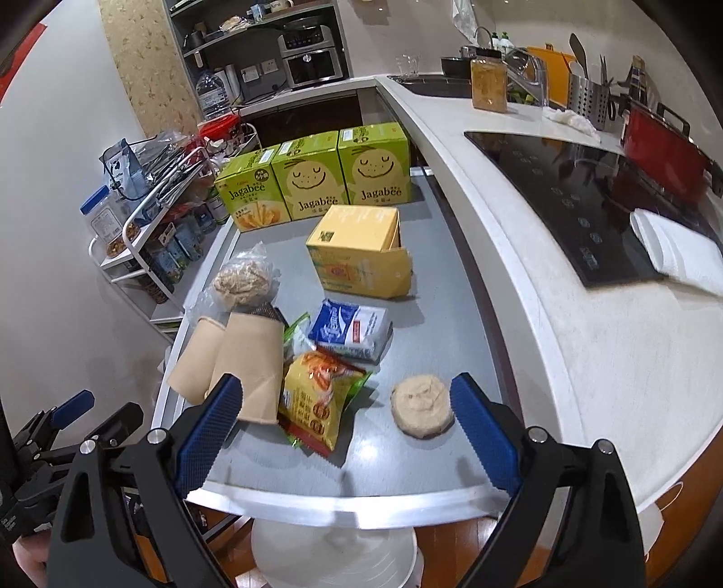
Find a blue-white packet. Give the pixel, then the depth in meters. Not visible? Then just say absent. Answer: (353, 329), 0.263 m
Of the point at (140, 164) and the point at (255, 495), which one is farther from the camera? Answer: I'd go with the point at (140, 164).
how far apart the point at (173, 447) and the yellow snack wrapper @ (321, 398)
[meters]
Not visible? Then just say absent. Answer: It's about 0.142 m.
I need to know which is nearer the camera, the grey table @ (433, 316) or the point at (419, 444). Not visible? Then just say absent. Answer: The point at (419, 444) is in front.
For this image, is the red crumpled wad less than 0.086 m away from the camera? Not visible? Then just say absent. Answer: absent
